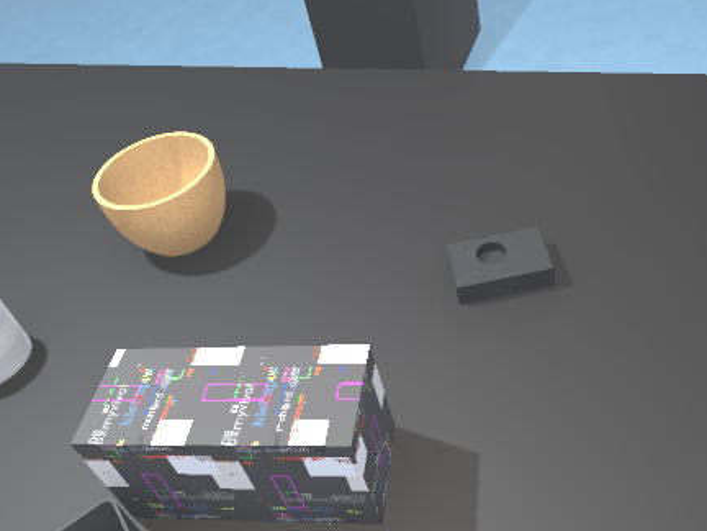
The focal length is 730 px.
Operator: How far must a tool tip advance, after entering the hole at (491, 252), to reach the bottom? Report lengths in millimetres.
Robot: About 8 millimetres.
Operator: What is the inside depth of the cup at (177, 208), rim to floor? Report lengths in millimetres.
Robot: About 62 millimetres.
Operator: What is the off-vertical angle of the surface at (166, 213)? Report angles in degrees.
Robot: About 2°.
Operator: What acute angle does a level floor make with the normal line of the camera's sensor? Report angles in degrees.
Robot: About 44°.
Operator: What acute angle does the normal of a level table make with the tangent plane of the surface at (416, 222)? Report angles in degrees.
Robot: About 90°.
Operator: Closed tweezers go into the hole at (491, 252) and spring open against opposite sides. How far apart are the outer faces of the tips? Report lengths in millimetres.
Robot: About 21 millimetres.
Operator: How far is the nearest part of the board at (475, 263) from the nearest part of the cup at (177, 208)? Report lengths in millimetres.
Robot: About 180 millimetres.
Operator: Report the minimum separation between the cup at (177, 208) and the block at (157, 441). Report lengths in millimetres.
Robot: About 139 millimetres.
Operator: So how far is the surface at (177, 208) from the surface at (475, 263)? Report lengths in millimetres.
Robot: About 217 millimetres.
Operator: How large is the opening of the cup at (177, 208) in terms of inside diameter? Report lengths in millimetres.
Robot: About 84 millimetres.
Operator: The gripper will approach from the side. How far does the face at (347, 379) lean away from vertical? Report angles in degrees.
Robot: About 90°.
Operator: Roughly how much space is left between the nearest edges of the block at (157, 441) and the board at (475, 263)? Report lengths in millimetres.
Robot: About 97 millimetres.
